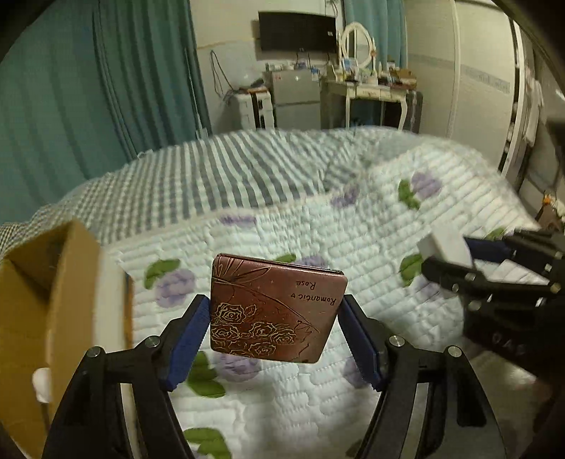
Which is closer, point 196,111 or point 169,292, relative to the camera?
point 169,292

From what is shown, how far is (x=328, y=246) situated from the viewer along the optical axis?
0.803 ft

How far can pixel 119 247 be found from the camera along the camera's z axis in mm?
229

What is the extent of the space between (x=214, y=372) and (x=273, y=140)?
38.5 cm

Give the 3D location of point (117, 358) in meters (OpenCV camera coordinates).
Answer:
(-0.064, 0.049, 0.056)

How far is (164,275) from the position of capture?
208 millimetres

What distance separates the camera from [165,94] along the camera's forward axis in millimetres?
1517

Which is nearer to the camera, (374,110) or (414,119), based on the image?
(414,119)

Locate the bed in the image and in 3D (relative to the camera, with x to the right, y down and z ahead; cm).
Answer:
[318, 229], at (4.3, -0.1, 25.8)

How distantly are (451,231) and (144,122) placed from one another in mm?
2296

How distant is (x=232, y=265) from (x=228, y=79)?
6.803 ft

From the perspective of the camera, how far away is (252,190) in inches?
11.35

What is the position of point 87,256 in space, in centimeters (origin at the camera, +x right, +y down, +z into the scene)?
(-16.1, 2.0, 12.7)

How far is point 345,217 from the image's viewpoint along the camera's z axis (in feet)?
0.85

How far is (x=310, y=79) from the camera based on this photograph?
4.838 feet

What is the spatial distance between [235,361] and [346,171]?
0.29 m

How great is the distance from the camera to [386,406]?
0.04 metres

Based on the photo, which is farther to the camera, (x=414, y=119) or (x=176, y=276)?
(x=414, y=119)

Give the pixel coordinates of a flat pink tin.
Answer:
[275,310]

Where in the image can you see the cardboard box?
(51,282)
